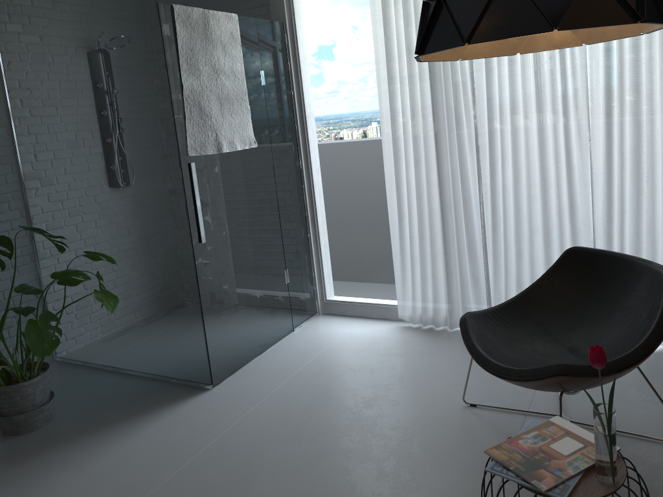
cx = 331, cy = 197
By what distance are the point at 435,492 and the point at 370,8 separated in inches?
106

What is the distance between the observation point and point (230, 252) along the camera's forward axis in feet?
11.0

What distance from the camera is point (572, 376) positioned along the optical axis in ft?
6.77

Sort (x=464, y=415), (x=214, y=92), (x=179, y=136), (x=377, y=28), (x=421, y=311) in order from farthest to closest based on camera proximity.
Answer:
(x=421, y=311) > (x=377, y=28) > (x=214, y=92) > (x=179, y=136) > (x=464, y=415)

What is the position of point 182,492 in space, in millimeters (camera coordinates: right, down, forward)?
(-605, 1200, 2328)

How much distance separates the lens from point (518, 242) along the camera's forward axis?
132 inches

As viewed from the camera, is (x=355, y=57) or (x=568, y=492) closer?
(x=568, y=492)

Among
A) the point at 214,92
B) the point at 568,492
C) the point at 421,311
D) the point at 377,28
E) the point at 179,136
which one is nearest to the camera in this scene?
the point at 568,492

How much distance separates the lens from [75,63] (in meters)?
3.28

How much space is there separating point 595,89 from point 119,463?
9.78 feet

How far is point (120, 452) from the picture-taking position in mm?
2667

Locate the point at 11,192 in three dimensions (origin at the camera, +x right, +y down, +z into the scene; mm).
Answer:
(-2049, -32, 3660)

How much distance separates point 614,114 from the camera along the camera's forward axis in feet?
9.95

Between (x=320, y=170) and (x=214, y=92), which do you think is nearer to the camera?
(x=214, y=92)

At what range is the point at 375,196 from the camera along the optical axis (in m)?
3.91

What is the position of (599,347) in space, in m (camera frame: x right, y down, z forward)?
(0.70, 0.39, 1.48)

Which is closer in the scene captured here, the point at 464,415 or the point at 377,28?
the point at 464,415

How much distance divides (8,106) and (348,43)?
7.29 feet

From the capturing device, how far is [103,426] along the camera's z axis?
9.59ft

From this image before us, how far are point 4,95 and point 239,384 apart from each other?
92.3 inches

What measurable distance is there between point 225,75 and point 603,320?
7.77ft

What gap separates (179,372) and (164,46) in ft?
6.02

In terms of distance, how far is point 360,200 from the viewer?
3968 mm
